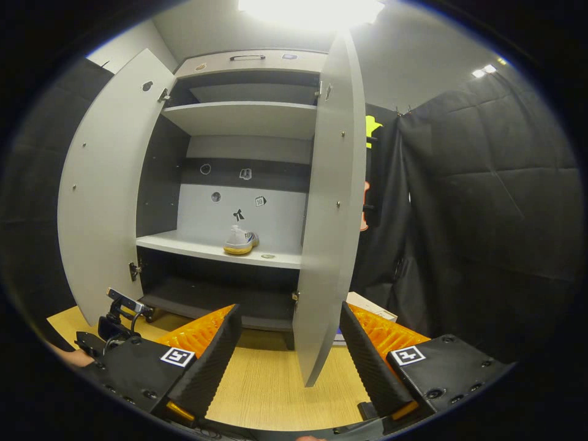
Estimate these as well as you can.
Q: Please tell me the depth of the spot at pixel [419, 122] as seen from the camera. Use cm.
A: 84.9 centimetres
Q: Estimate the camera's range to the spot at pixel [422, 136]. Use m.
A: 0.837 metres
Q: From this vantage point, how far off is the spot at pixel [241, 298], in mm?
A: 553 millimetres
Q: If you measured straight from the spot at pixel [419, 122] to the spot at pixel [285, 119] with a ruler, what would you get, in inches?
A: 35.7 inches
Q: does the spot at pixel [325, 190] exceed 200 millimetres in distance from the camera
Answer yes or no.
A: Yes
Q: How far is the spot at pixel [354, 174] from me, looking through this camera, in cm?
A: 19.1 centimetres
